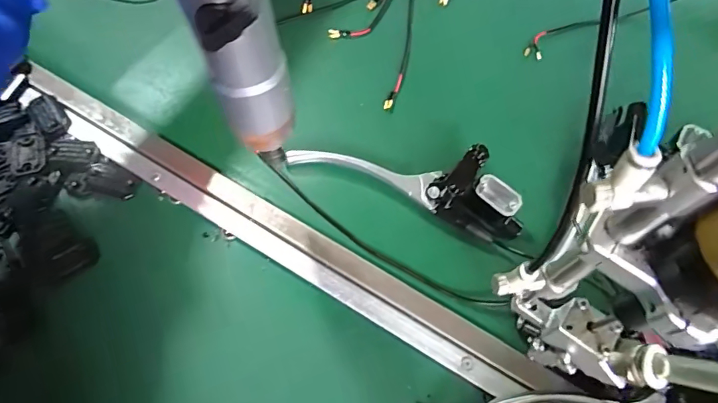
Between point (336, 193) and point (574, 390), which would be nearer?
point (574, 390)

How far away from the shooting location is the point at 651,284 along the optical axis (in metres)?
0.152

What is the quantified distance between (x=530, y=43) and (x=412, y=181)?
0.235 meters

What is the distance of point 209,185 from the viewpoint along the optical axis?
39.1 cm

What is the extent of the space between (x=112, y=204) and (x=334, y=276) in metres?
0.202

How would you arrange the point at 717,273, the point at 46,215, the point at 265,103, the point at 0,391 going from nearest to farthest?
the point at 717,273, the point at 265,103, the point at 0,391, the point at 46,215

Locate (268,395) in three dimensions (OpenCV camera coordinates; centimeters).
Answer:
(-6.9, 14.8, 33.6)

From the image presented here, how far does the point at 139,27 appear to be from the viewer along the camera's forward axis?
456 millimetres

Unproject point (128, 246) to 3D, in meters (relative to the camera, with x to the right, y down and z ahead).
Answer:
(-0.192, 0.038, 0.366)

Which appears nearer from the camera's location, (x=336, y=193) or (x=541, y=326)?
(x=541, y=326)

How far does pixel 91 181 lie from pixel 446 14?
0.403m

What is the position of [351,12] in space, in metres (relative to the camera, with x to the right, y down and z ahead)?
(-0.008, -0.210, 0.489)

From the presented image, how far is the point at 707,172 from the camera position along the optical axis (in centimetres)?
12.1

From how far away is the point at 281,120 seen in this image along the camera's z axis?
0.252m

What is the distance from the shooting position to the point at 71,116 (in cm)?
40.6

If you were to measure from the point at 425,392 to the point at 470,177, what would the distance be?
18.0cm

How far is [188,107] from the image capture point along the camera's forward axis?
1.359ft

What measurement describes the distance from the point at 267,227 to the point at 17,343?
0.203 m

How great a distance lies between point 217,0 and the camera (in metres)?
0.173

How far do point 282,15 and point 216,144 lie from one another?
170 mm

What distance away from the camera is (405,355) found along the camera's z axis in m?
0.345

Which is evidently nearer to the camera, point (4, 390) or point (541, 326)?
point (541, 326)

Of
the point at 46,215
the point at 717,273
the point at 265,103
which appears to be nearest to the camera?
the point at 717,273
